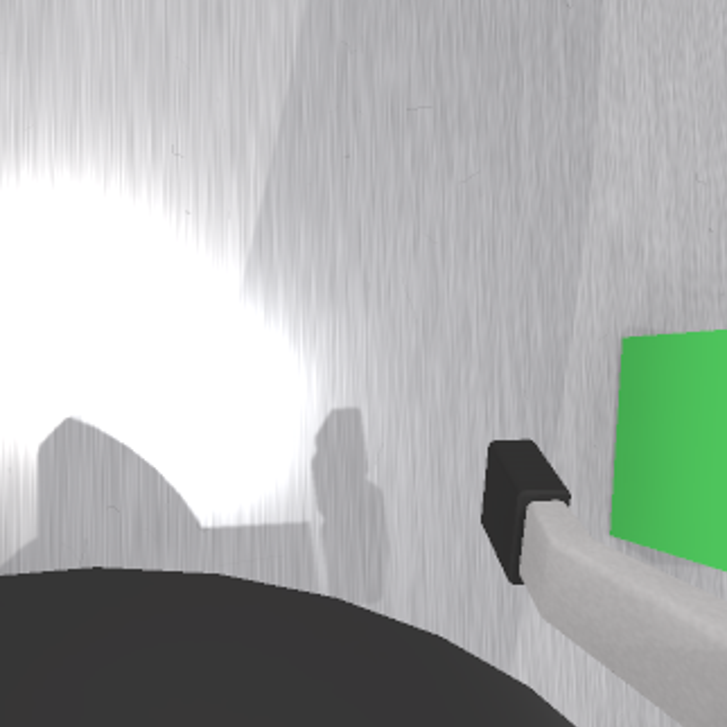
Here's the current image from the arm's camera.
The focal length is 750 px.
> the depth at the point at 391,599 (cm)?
20.2cm
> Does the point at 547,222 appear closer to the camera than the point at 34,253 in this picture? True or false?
false
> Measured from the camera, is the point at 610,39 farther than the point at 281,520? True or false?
true
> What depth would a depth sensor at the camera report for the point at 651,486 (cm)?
20.9cm
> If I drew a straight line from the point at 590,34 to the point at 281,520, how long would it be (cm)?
16.6cm
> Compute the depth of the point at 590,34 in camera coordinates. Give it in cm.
22.6cm
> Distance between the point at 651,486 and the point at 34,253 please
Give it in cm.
16.8cm
